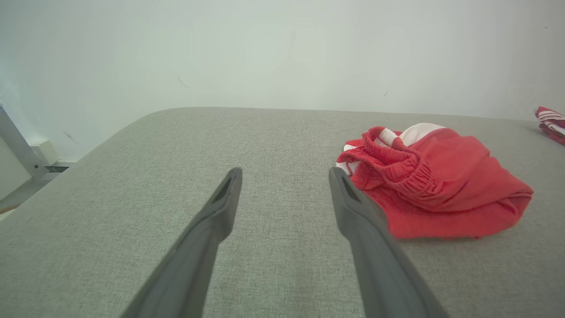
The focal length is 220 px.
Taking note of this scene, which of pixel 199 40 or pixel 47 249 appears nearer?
pixel 47 249

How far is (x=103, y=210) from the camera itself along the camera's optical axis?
227 mm

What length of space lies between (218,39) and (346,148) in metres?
0.476

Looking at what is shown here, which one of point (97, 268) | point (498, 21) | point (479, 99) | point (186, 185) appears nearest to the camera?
point (97, 268)

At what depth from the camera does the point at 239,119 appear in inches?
15.85

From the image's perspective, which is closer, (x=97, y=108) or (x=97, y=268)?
(x=97, y=268)

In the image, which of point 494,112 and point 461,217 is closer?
point 461,217

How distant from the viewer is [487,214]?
188mm

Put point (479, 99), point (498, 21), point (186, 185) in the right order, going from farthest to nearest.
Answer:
1. point (479, 99)
2. point (498, 21)
3. point (186, 185)

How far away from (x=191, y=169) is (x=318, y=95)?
0.462 m

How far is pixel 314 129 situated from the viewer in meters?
0.362

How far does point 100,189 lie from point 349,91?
60.2 centimetres

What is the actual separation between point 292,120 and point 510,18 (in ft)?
2.082

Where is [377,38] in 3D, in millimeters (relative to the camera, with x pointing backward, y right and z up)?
(-536, 246, 335)

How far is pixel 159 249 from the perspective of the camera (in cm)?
19.2

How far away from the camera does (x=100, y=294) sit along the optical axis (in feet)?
0.537

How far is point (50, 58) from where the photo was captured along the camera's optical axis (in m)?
0.567

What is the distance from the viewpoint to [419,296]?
53 millimetres

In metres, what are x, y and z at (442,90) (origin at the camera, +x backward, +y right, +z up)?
(-0.594, 0.462, 0.224)

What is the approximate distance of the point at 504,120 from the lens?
436 millimetres

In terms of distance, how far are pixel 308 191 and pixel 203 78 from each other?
52.1cm

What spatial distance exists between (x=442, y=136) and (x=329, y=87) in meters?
0.409

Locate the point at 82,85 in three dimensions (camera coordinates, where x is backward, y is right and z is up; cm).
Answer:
(-61.2, -60.3, 25.0)
